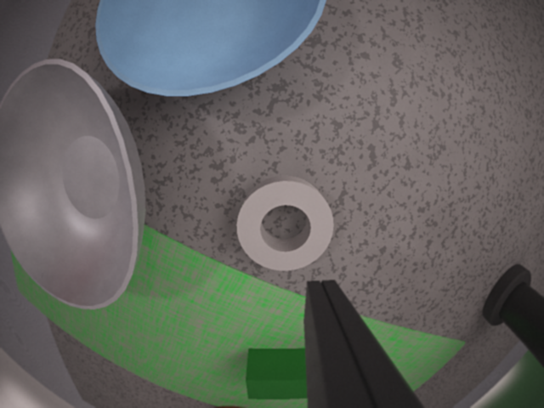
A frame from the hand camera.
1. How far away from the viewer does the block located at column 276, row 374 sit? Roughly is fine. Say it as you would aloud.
eighteen centimetres
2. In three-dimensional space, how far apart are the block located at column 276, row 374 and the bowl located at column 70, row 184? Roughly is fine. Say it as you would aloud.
twenty-four centimetres
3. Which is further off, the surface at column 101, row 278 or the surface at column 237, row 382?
the surface at column 237, row 382
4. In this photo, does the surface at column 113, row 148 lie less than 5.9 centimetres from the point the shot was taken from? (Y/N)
N
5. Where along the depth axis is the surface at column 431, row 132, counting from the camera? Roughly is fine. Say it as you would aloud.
fifteen centimetres
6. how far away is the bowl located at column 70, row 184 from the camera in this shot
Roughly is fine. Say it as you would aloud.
fifteen centimetres
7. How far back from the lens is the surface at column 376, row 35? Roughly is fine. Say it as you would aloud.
thirteen centimetres
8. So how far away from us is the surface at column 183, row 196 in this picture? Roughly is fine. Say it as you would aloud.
sixteen centimetres
